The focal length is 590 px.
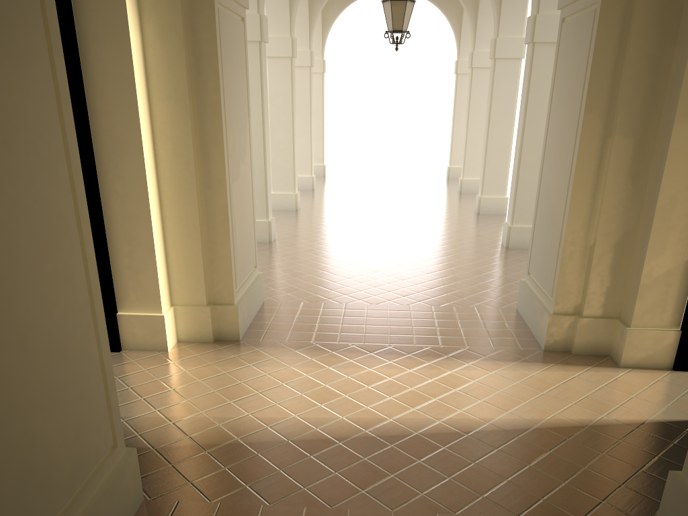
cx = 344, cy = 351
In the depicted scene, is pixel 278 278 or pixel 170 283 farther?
pixel 278 278

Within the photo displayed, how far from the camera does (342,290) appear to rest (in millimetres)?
8773

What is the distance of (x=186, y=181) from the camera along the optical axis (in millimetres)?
6171

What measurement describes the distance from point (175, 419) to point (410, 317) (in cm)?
361

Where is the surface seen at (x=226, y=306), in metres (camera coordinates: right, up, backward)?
(-1.35, 0.52, -6.74)

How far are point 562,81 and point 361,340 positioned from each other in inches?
143

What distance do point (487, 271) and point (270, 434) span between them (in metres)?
6.09

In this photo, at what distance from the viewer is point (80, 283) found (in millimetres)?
3252

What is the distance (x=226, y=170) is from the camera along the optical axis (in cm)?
624

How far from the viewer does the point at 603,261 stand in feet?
20.4

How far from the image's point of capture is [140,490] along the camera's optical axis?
4.07m

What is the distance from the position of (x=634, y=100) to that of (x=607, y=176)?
71 cm

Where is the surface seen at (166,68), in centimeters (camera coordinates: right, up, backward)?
(-173, 277, -576)

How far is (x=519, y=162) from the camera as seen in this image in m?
10.9

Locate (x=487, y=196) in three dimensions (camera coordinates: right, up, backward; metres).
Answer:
(3.62, 3.92, -14.84)

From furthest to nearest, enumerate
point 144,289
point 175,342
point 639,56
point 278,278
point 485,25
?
point 485,25 → point 278,278 → point 175,342 → point 144,289 → point 639,56

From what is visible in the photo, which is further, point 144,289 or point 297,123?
point 297,123

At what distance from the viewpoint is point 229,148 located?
632 centimetres

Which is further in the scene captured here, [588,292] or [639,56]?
[588,292]

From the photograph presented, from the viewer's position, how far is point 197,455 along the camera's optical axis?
465 cm

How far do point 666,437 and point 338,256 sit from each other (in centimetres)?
688

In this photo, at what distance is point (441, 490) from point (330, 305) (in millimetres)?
4294

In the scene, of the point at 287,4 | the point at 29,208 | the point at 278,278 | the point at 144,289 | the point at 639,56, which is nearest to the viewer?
the point at 29,208
